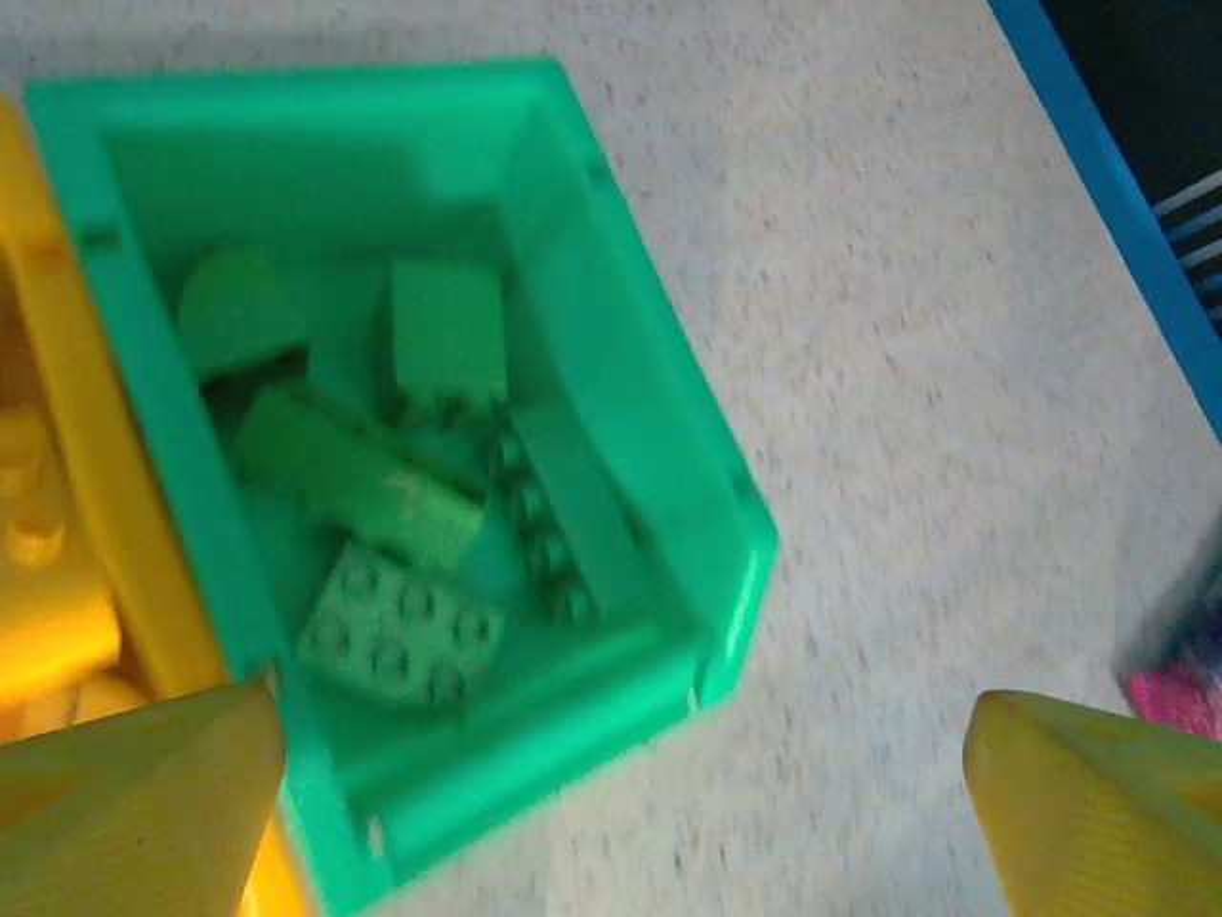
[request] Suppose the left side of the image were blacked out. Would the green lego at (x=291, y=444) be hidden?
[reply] yes
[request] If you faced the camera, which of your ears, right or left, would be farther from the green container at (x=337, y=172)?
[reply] left
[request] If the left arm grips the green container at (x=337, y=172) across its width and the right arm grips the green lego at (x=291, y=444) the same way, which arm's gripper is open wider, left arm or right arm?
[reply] left arm
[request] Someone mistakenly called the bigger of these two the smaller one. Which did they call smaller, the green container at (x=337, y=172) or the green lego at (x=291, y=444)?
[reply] the green container
